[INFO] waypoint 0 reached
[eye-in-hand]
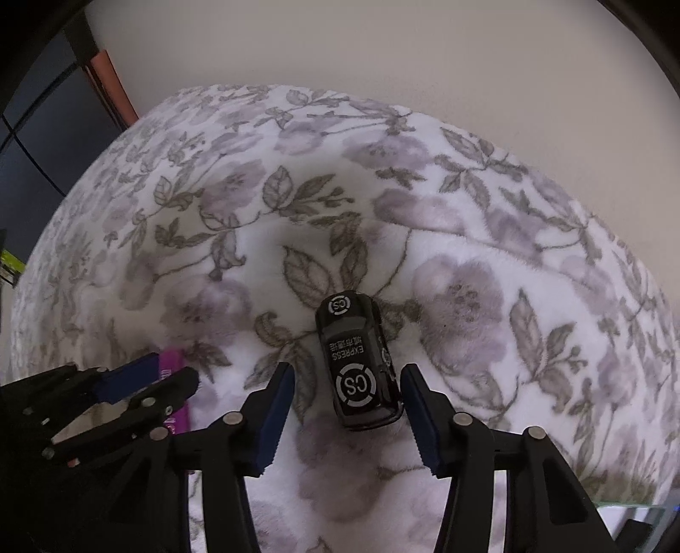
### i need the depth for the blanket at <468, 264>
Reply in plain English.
The range from the camera to the blanket at <468, 264> is 6 in.

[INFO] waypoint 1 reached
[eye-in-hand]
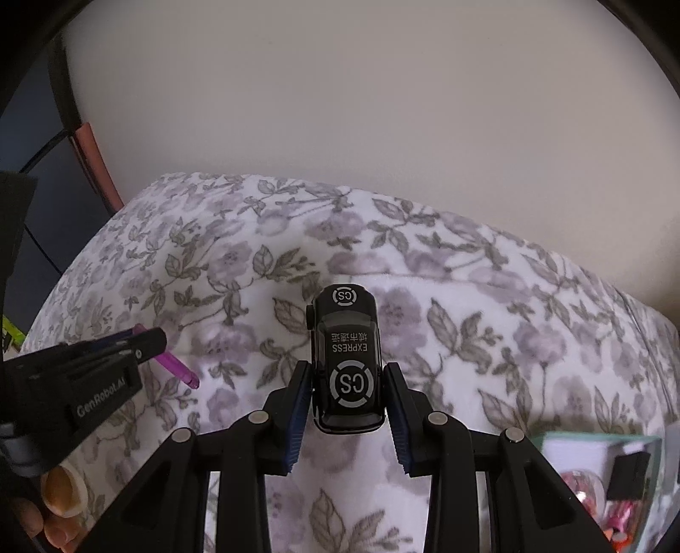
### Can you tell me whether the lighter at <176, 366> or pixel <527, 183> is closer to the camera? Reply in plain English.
From the camera's viewpoint, the closer of the lighter at <176, 366> and pixel <527, 183> is the lighter at <176, 366>.

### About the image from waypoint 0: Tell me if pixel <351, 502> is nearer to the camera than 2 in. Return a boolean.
False

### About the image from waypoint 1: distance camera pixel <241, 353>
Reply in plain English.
Pixel <241, 353> sits 9 in from the camera.

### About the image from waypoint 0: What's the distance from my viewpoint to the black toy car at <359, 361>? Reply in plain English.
Seen from the camera, the black toy car at <359, 361> lies at a depth of 4 in.

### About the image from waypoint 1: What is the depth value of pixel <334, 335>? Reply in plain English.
The range from the camera to pixel <334, 335> is 4 in.

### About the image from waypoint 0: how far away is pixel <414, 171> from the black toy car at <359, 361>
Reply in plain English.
The segment joining the black toy car at <359, 361> and pixel <414, 171> has a length of 6 in.

